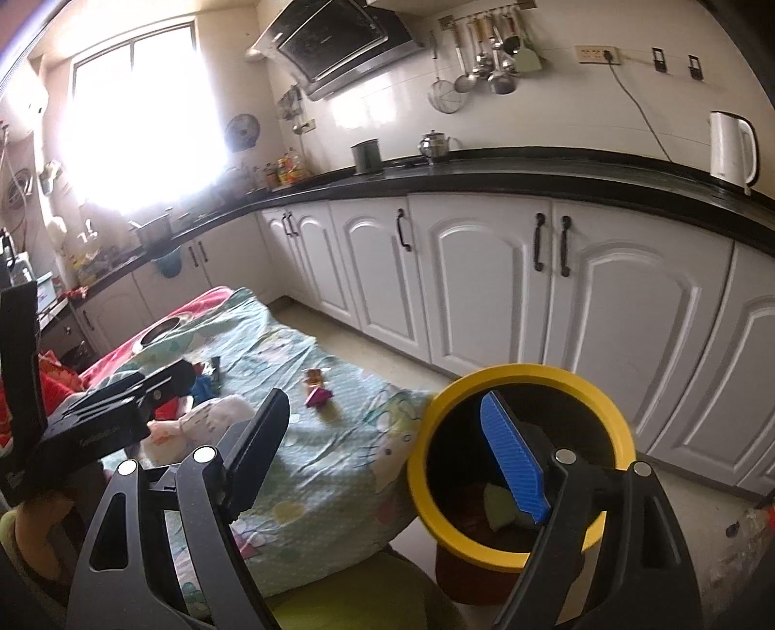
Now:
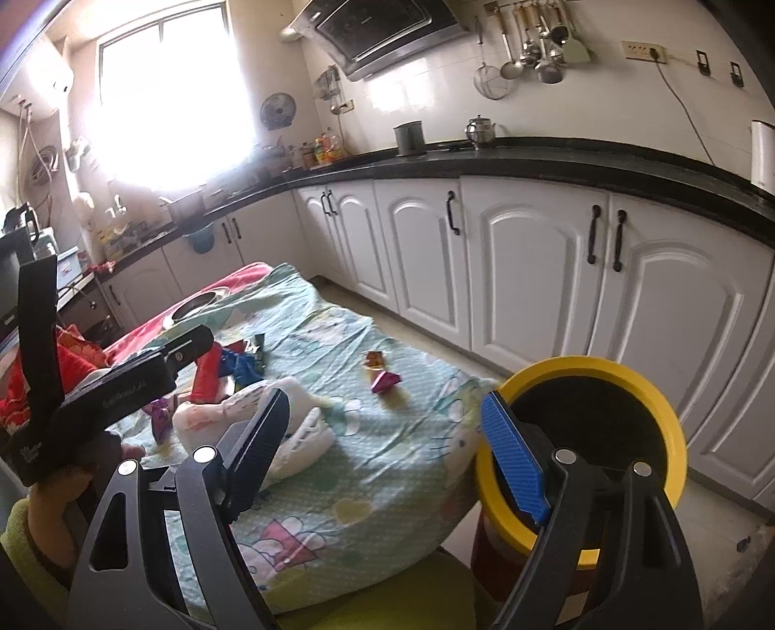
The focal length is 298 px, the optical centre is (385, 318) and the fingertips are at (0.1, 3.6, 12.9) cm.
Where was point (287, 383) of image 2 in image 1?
[233, 400]
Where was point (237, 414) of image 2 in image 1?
[191, 429]
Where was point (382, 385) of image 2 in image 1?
[315, 400]
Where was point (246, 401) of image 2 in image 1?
[198, 416]
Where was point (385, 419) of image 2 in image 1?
[319, 431]
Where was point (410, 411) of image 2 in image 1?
[342, 423]
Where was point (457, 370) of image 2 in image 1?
[387, 384]
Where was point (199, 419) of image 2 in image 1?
[160, 434]
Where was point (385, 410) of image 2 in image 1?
[320, 422]
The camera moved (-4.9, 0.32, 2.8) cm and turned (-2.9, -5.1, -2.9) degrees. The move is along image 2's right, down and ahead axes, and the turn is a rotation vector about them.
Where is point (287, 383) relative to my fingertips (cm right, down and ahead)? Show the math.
In image 1: (233, 400)
Lens distortion: too large to triangulate
Estimated depth ≈ 27.2 cm
Right of the camera ≈ -9.4 cm
Down from the camera ≈ 6.3 cm
Offset = (right, down, depth) − fingertips = (-9.4, 6.3, 27.2) − (0.1, 3.6, 12.9) = (-9.5, 2.7, 14.3) cm
Would closing now pinch that exact spot? no
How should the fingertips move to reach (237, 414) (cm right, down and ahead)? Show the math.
In image 1: (191, 429)
Lens distortion: too large to triangulate
Estimated depth ≈ 25.5 cm
Right of the camera ≈ -14.4 cm
Down from the camera ≈ 9.4 cm
Offset = (right, down, depth) − fingertips = (-14.4, 9.4, 25.5) − (0.1, 3.6, 12.9) = (-14.5, 5.8, 12.6) cm
Would closing now pinch that exact spot? no
